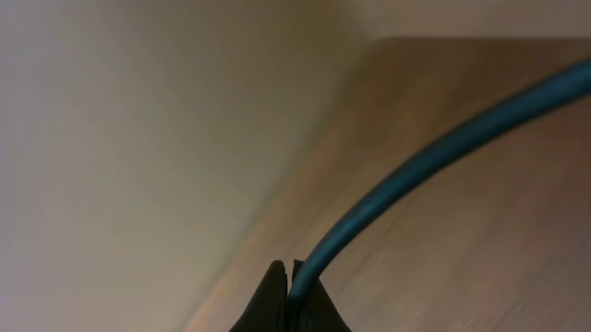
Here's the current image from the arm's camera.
Give me the depth of the point at <171, 268>.
54.0 cm
Does the point at <474, 91> lie beyond 73 cm of the camera?
no
How far into the scene is the point at <186, 47>, counting from the camera?
42.4 cm
Checking: how far is the point at <130, 34> from my camera right now?
38.6 cm
what is distance of the point at <518, 306> to the camera
26.7 cm
